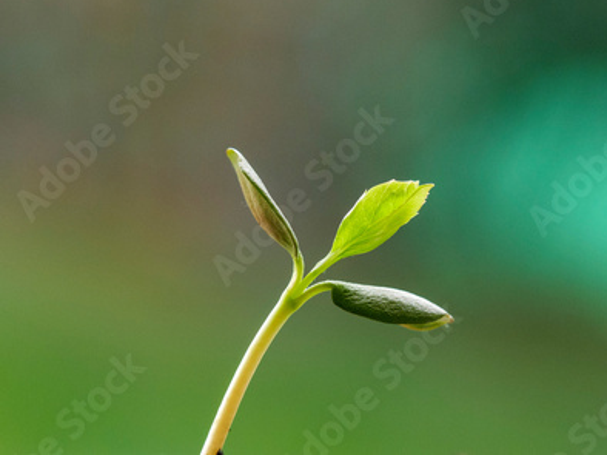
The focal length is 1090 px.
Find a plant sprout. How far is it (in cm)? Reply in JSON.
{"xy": [302, 287], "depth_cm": 15.3}
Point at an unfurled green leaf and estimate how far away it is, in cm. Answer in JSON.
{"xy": [389, 306], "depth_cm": 14.4}
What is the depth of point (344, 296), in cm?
14.7
